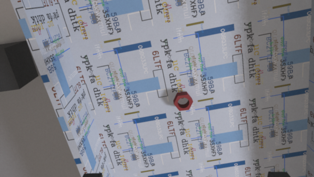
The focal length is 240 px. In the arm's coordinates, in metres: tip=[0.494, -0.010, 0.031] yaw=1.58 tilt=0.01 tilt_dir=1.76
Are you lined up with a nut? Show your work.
Nut: at (185, 106)
Going straight down, the gripper lands at: (171, 93)
Error right in the picture: about 0.011 m
Error up in the picture: about -0.009 m
Picture right, in the arm's axes = (cos(yaw), sin(yaw)) = (cos(1.58), sin(1.58)) = (-0.009, 1.000)
Picture up, in the arm's axes = (-sin(yaw), cos(yaw)) = (-1.000, -0.009)
Move = error right * picture right + error up * picture up = 0.011 * (-0.009, 1.000) + (-0.009) * (-1.000, -0.009) = (0.009, 0.011) m
Goal = tip + move = (0.494, -0.010) + (0.009, 0.011) = (0.503, 0.001) m
Length of the move = sqrt(0.009^2 + 0.011^2) = 0.014 m
Lined up (within 0.02 m)? 0.014 < 0.02, so yes
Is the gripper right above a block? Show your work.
Block: at (16, 66)
Going straight down, the gripper lands at: (171, 93)
Error right in the picture: about -0.104 m
Error up in the picture: about 0.029 m
Picture right, in the arm's axes = (cos(yaw), sin(yaw)) = (cos(1.58), sin(1.58)) = (-0.009, 1.000)
Picture up, in the arm's axes = (-sin(yaw), cos(yaw)) = (-1.000, -0.009)
Move = error right * picture right + error up * picture up = -0.104 * (-0.009, 1.000) + 0.029 * (-1.000, -0.009) = (-0.028, -0.104) m
Goal = tip + move = (0.494, -0.010) + (-0.028, -0.104) = (0.466, -0.114) m
Length of the move = sqrt((-0.028)^2 + (-0.104)^2) = 0.108 m
Lined up (within 0.02 m)? 0.108 >= 0.02, so no
